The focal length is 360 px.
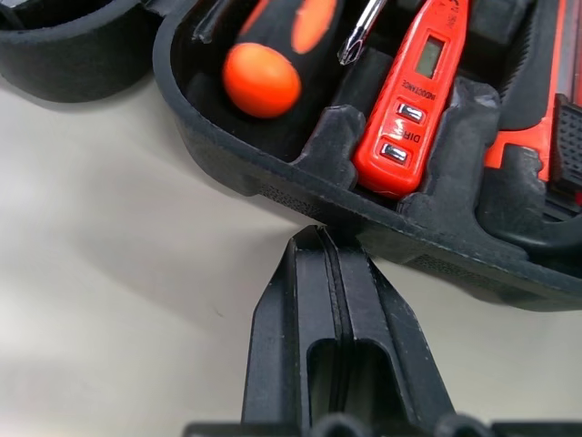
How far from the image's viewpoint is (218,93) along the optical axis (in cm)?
10.2

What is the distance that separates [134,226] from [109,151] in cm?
2.4

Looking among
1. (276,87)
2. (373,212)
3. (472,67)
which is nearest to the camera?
(373,212)

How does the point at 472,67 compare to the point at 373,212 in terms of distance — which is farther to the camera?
the point at 472,67

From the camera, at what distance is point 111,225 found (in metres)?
0.098

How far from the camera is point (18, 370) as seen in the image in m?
0.084

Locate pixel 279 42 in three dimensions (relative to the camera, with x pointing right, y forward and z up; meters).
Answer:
(-0.003, 0.096, 0.048)

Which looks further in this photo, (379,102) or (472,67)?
(472,67)

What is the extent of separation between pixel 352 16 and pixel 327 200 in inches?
2.90

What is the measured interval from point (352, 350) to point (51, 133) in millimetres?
102

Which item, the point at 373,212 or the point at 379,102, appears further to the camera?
the point at 379,102

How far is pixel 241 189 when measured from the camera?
3.92 inches

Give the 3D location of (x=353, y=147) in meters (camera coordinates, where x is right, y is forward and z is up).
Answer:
(0.016, 0.093, 0.019)

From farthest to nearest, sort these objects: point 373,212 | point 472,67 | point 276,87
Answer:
point 472,67 > point 276,87 > point 373,212

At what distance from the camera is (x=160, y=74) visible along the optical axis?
0.081 m

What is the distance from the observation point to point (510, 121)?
0.101m

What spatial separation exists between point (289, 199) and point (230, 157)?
0.017 meters

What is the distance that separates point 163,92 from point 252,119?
0.029m

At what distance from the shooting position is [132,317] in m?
0.091

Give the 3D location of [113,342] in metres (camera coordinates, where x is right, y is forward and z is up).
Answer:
(-0.044, 0.089, -0.030)

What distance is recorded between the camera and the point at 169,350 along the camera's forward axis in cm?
9.0

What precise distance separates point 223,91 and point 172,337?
0.068 meters

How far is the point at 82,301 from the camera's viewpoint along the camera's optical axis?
91 mm
